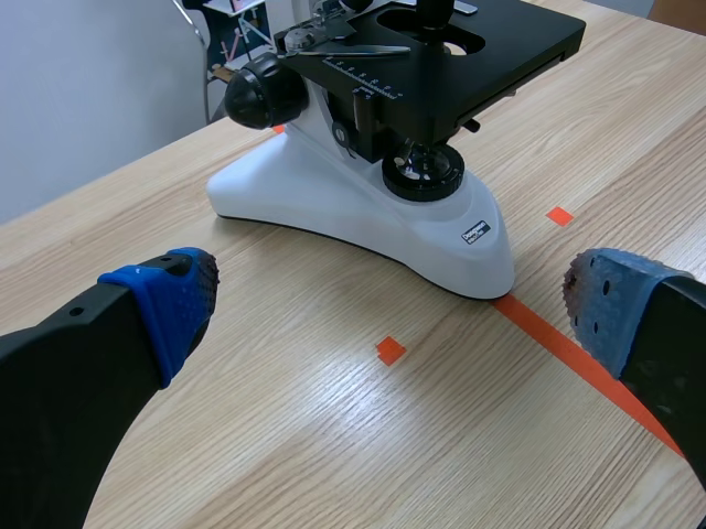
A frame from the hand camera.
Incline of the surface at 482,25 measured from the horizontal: 1 deg
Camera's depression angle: 51 deg
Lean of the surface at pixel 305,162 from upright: 65 deg
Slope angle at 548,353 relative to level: 0 deg
